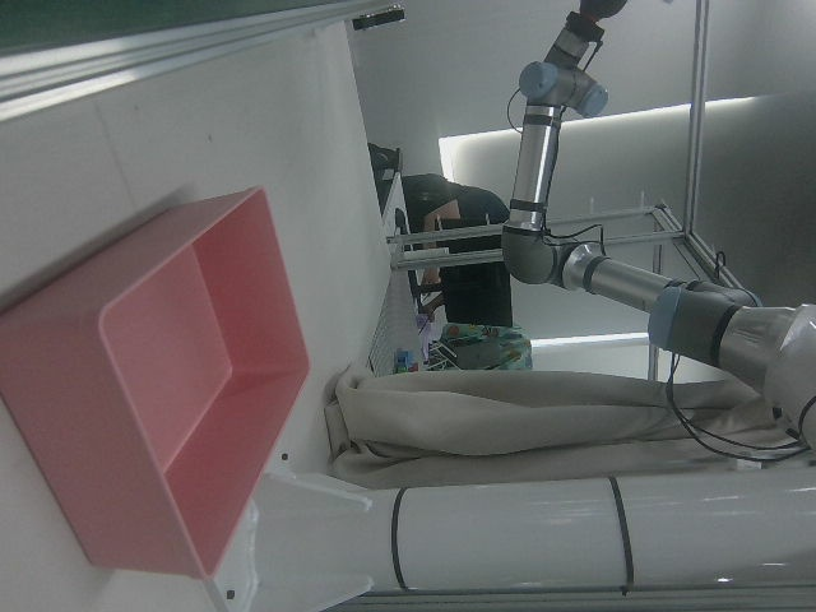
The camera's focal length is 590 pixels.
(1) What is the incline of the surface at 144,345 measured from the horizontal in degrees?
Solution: 0 deg
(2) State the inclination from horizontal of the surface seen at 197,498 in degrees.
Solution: 90 deg
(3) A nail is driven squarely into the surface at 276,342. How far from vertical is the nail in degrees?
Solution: 89 deg
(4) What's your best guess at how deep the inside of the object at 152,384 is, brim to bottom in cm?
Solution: 9.8 cm
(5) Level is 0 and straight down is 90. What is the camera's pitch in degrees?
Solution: 9 deg
